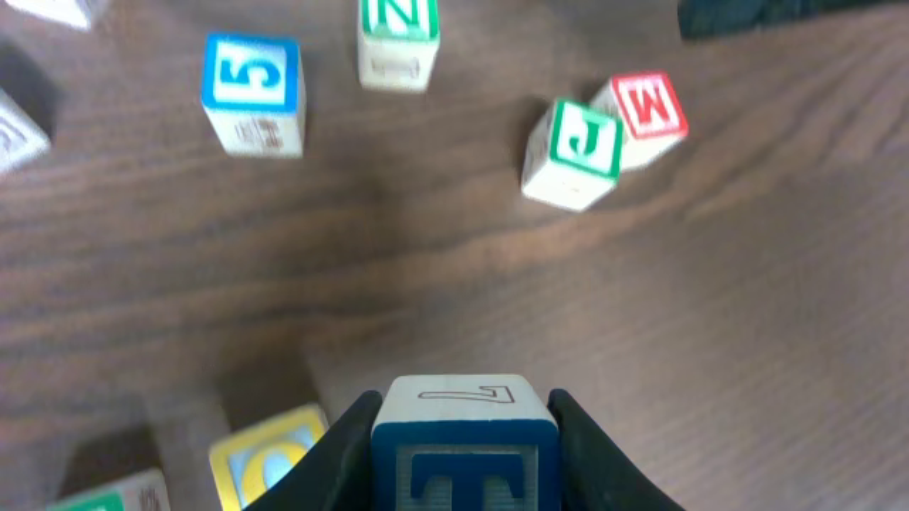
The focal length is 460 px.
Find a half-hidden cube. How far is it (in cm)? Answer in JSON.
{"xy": [465, 430], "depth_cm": 7.2}
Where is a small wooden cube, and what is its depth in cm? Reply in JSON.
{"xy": [253, 87], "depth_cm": 15.5}
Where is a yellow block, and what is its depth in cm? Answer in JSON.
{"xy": [279, 440], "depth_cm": 12.8}
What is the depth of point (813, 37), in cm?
28.4
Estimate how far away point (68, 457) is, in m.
0.140
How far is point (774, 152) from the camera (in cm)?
24.7
